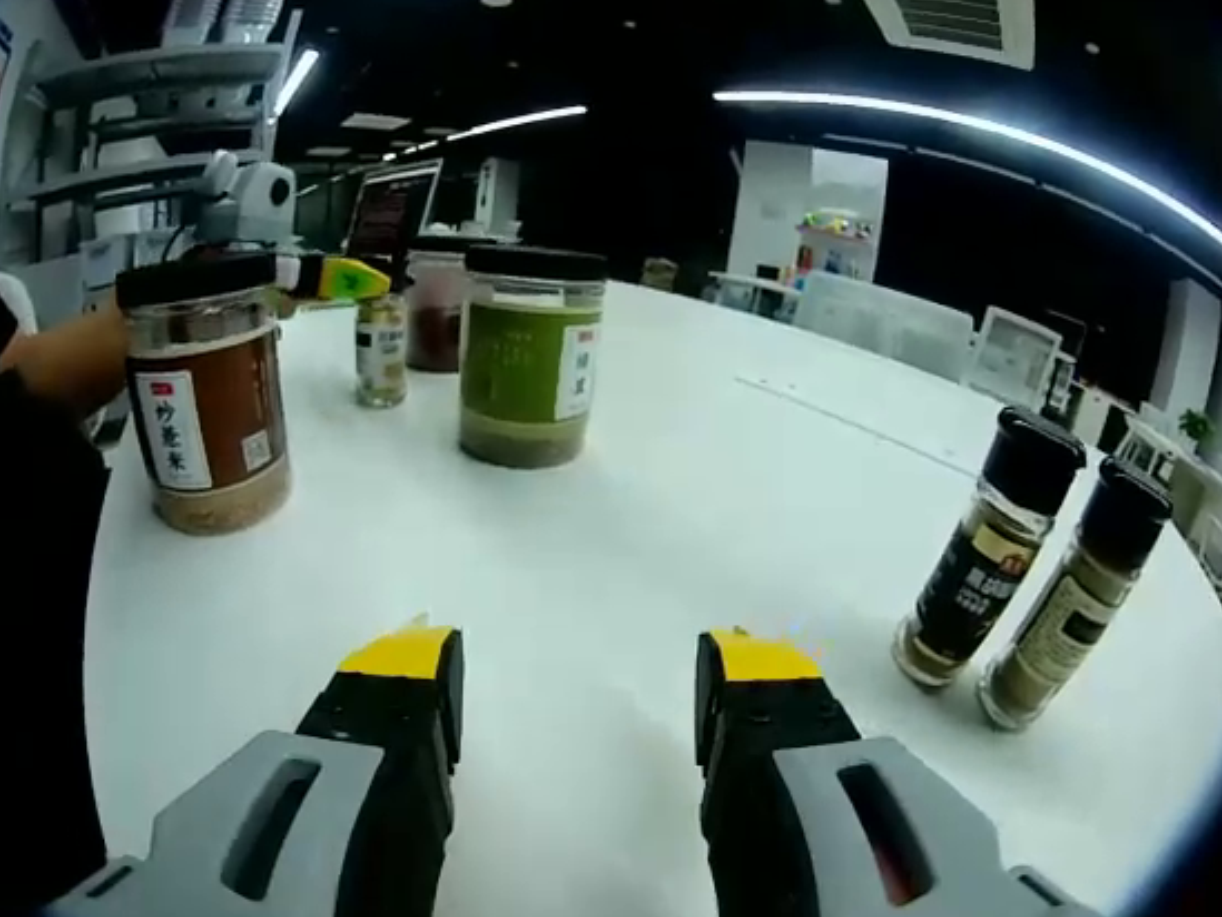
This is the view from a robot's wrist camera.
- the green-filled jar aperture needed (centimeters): 7.4
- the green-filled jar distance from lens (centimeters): 23.2
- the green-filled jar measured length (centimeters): 12.0
